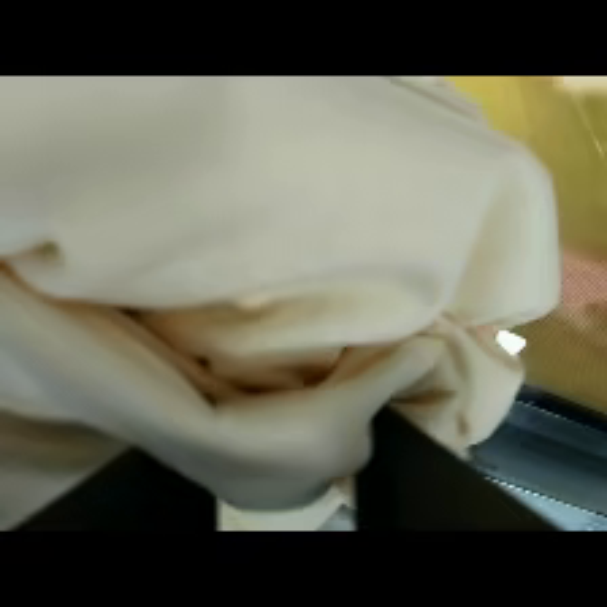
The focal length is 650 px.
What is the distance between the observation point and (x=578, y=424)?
10.42 inches

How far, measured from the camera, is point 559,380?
0.837 ft

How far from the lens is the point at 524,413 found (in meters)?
0.260

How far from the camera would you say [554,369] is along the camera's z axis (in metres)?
0.252

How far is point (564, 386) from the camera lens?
25.7 centimetres

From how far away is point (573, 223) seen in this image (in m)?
0.208

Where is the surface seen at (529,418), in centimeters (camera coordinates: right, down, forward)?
(9.9, 4.2, 26.1)

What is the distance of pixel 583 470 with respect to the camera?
272mm

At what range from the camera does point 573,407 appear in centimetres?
26.3

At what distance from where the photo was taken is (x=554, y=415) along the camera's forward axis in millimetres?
262
